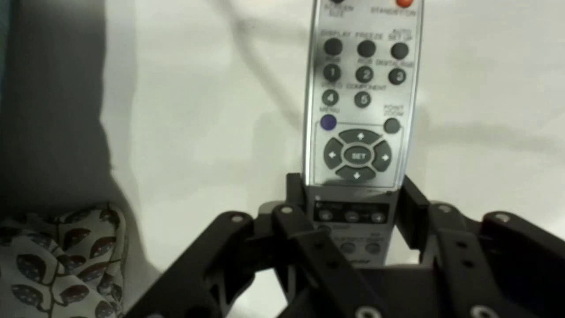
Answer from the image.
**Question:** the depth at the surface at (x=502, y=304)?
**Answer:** About 71 millimetres

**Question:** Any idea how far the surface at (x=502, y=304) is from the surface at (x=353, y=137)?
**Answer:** About 85 millimetres

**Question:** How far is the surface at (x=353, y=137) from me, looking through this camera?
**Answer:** About 143 millimetres

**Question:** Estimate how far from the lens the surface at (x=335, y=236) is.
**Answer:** About 154 millimetres

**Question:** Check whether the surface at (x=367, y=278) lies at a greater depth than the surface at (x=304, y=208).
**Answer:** No

